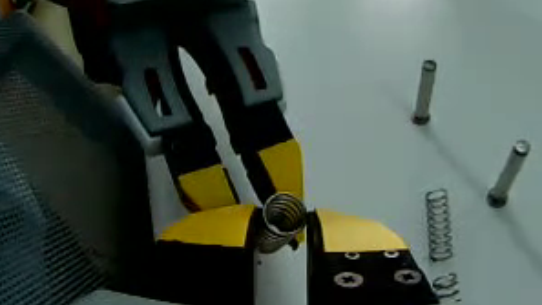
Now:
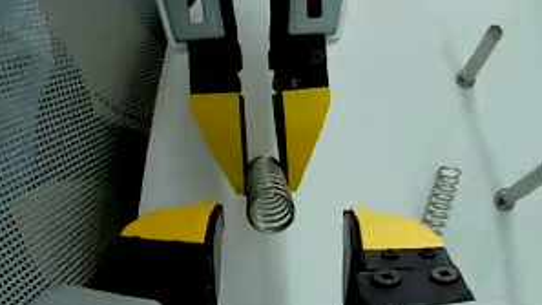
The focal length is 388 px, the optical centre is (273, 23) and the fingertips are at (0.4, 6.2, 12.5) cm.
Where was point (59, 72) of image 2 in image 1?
[50, 224]
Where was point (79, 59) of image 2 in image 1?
[64, 211]
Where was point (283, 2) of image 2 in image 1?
[232, 84]
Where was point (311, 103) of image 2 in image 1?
[284, 155]
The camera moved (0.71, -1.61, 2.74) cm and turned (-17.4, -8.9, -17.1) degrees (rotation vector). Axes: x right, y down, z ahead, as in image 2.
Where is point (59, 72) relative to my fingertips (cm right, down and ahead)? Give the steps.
Same point in image 1: (50, 224)
Lens distortion: too large to triangulate
Depth by eye ~ 24.0 cm
Right of the camera ~ -14.9 cm
Down from the camera ~ 3.4 cm
Offset = (right, down, depth) - fingertips = (-14.9, 3.4, 24.0) - (0.4, 6.2, 12.5) = (-15.3, -2.8, 11.5) cm
Between the fingers? no
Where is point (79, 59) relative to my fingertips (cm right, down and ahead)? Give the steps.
Same point in image 1: (64, 211)
Lens distortion: too large to triangulate
Depth by eye ~ 25.7 cm
Right of the camera ~ -14.1 cm
Down from the camera ~ 2.6 cm
Offset = (right, down, depth) - fingertips = (-14.1, 2.6, 25.7) - (0.4, 6.2, 12.5) = (-14.5, -3.6, 13.2) cm
Between the fingers? no
